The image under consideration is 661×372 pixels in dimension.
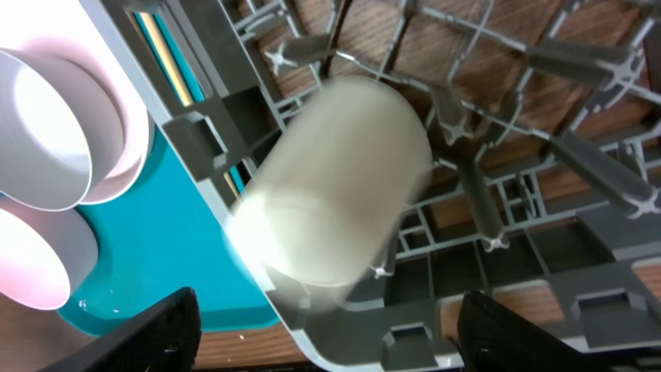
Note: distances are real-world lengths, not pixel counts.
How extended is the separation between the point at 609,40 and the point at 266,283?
0.730 feet

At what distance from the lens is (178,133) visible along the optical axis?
0.490 feet

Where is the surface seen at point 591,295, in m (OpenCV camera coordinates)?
(0.126, 0.053, 0.159)

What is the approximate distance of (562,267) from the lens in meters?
0.18

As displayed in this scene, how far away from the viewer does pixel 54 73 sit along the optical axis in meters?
0.21

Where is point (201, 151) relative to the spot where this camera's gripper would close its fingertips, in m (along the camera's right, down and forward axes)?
(-0.059, -0.050, 0.064)

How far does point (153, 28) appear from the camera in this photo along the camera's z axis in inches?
8.77

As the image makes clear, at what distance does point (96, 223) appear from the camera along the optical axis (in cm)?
32.5

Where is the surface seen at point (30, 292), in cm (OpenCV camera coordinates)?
(-29.3, 10.7, 32.7)

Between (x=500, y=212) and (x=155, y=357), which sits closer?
(x=155, y=357)

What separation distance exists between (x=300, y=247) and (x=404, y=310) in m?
0.11

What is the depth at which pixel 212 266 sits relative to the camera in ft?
1.03

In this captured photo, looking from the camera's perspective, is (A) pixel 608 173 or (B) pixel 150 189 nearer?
(A) pixel 608 173

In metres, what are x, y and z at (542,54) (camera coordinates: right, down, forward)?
(0.104, -0.063, 0.160)

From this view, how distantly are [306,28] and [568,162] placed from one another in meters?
0.17

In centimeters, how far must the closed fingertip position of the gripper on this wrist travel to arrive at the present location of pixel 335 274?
3.8

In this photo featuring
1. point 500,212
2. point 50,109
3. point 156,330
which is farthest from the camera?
point 50,109

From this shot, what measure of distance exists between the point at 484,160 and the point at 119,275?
1.202ft

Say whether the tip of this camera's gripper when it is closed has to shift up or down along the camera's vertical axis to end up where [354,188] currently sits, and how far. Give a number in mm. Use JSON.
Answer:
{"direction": "up", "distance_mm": 33}

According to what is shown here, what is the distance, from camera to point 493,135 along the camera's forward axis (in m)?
0.19

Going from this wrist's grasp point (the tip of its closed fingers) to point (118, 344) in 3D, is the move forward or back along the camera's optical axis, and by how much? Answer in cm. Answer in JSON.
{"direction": "back", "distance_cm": 3.3}

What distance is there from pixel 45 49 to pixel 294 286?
0.26m

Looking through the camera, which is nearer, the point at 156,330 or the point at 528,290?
the point at 156,330

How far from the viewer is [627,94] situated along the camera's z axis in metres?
0.18

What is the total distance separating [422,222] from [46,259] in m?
0.38

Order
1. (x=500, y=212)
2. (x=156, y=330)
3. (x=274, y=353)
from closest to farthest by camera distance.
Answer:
(x=156, y=330) → (x=500, y=212) → (x=274, y=353)

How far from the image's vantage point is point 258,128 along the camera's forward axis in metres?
0.20
